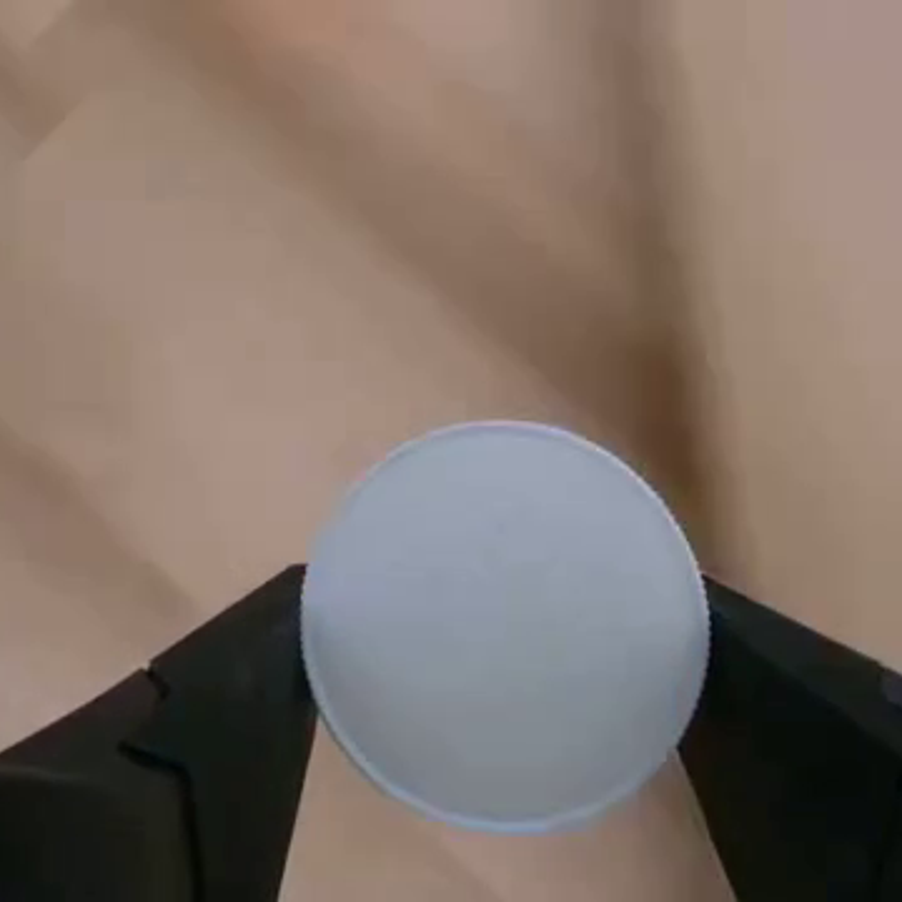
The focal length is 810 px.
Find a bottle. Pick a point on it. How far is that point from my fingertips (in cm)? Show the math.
Where the fingertips would meet: at (496, 594), depth ≈ 10.9 cm
Bottle: at (504, 622), depth ≈ 8.9 cm
Forward = object depth − fingertip depth = 8.9 − 10.9 = -2.0 cm
Right of the fingertips ≈ -0.1 cm
Down from the fingertips ≈ 0.0 cm
Distance = √(forward² + right² + down²) = √((-2.0)² + (-0.1)² + 0.0²) = 2.0 cm
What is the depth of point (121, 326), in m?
0.238
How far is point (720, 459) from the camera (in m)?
0.176
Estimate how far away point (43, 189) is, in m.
0.246
